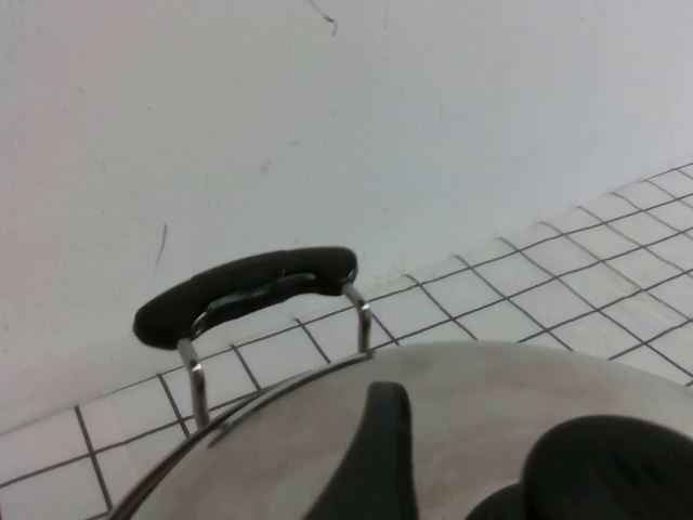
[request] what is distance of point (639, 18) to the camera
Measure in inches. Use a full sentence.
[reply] The estimated depth of point (639, 18) from the camera is 20.0 inches.
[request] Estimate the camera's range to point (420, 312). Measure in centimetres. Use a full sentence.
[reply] The distance between the lens and point (420, 312) is 48.8 centimetres.
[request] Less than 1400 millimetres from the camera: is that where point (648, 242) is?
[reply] yes
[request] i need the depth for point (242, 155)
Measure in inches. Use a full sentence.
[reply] Relative to the camera, point (242, 155) sits at a depth of 14.1 inches.
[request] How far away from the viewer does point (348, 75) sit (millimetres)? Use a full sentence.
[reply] Looking through the camera, point (348, 75) is about 377 millimetres away.
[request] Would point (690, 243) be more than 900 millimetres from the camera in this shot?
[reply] no
